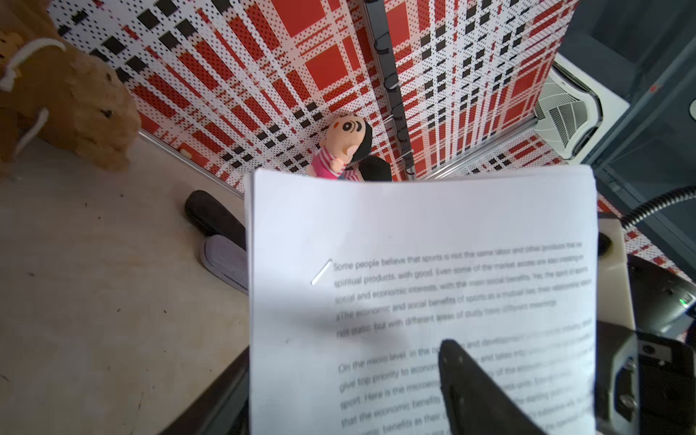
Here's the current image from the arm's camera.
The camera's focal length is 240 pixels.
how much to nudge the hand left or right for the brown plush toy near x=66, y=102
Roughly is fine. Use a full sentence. The off-center distance of the brown plush toy near x=66, y=102 from the gripper centerline is 30 cm to the left.
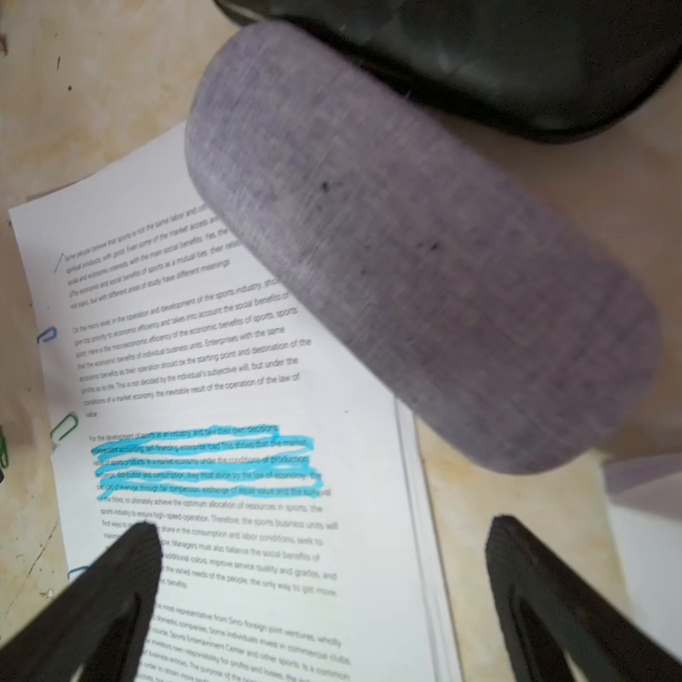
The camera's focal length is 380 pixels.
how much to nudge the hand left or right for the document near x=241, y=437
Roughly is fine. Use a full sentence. The off-center distance of the document near x=241, y=437 from the gripper centerline is 4 cm to the left.
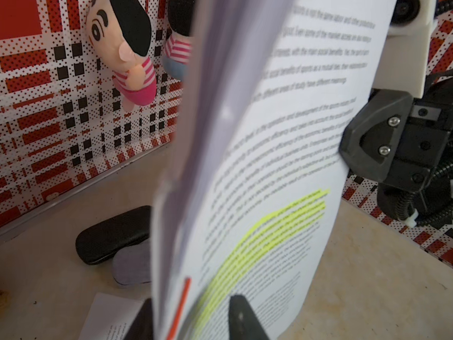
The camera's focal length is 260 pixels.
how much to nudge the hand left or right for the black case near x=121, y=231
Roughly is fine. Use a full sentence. The off-center distance of the black case near x=121, y=231 from the gripper centerline is 13 cm to the left.
